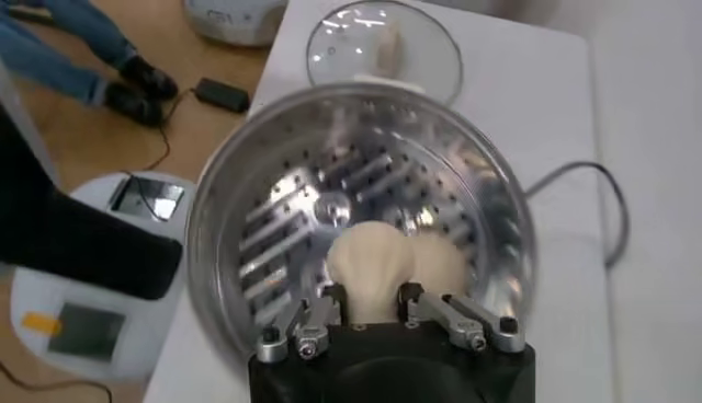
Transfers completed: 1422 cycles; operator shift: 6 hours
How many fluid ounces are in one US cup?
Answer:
8 fluid ounces
How far does the camera sit from pixel (514, 114)? In centimeters, please. Number only.
Answer:
62.8
the depth at the point near (368, 257)? In centimeters, please. Number only.
Answer:
23.3
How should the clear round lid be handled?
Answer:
Lift it by its knob and set it down gently, since it looks like glass and could break.
Pixel (611, 359) — depth? In centimeters, please. Number only.
Answer:
50.7
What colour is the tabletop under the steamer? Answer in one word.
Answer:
White
Would you say pixel (405, 295) sits under 11 centimeters away from the camera? Yes or no?
Answer:
no
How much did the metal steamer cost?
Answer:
The photo can't tell.
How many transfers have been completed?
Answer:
1422 cycles
